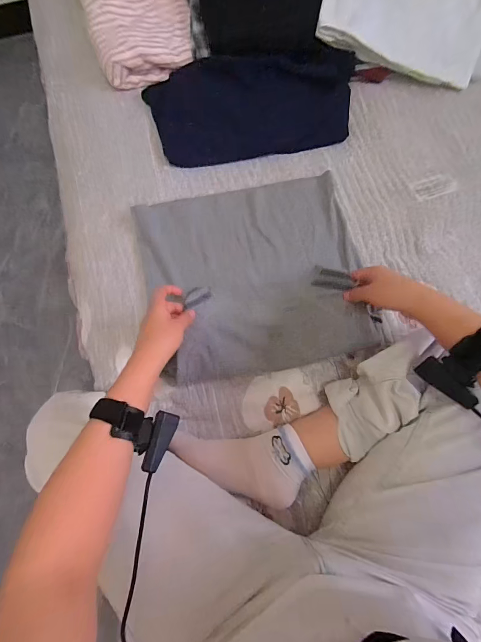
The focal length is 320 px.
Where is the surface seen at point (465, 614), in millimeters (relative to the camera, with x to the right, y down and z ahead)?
(271, 353, 383)

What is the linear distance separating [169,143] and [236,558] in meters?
0.69

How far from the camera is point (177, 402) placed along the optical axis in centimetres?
52.8

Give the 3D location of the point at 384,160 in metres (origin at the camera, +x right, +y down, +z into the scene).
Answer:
(0.277, -0.309, 0.615)

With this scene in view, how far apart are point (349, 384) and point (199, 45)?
68.9cm

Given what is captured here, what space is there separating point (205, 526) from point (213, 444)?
10.9 cm

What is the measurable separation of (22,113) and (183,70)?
744mm

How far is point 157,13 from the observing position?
0.63 meters

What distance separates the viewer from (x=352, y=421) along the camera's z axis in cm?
46.5

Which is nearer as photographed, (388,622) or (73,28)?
(388,622)

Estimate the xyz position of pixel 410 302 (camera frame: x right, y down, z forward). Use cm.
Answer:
(21.3, -2.3, 40.1)

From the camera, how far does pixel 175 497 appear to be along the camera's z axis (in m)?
0.45

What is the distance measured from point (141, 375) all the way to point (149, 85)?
58.2cm

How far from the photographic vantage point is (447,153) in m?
0.61

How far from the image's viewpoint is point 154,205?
1.884ft

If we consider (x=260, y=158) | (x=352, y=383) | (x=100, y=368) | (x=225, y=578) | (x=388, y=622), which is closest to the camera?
(x=388, y=622)

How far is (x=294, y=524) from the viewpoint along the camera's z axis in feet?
1.67

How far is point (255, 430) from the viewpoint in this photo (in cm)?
53.7

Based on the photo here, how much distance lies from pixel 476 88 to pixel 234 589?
938 mm

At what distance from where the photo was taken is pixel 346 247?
57.6cm

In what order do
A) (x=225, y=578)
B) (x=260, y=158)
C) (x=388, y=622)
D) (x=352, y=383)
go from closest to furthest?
1. (x=388, y=622)
2. (x=225, y=578)
3. (x=352, y=383)
4. (x=260, y=158)

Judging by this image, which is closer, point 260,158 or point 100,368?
point 100,368

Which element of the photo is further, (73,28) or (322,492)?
(73,28)
